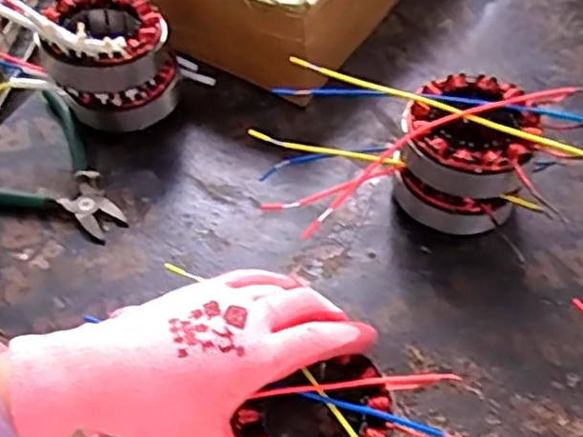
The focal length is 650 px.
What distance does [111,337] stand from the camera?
1.002ft

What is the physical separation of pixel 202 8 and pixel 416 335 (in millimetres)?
288

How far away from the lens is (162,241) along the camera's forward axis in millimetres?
452

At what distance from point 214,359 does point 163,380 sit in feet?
0.08

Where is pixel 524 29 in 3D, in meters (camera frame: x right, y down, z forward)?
(0.206, -0.167, 0.586)

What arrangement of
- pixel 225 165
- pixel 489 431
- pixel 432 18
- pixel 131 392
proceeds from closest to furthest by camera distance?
1. pixel 131 392
2. pixel 489 431
3. pixel 225 165
4. pixel 432 18

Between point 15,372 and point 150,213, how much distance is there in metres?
0.20

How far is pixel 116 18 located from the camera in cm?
49.7

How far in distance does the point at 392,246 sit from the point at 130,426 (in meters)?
0.22

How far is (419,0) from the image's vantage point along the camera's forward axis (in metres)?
0.61

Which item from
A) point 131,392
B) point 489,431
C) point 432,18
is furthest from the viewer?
point 432,18

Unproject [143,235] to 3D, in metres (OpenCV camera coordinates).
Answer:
(-0.103, 0.012, 0.457)

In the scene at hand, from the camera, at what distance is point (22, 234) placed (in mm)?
459

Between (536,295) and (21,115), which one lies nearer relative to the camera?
(536,295)

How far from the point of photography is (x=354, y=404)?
34.0 centimetres

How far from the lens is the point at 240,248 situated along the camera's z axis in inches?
17.65

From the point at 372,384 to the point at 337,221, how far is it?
0.14 meters

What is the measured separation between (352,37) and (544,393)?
0.32 m

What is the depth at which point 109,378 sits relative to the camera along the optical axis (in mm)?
290

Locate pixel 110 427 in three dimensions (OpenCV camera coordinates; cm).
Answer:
(-8.2, 9.5, 29.5)

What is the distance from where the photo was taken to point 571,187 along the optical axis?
47.6cm

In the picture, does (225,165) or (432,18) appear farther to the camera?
(432,18)

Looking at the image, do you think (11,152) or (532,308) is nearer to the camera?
(532,308)
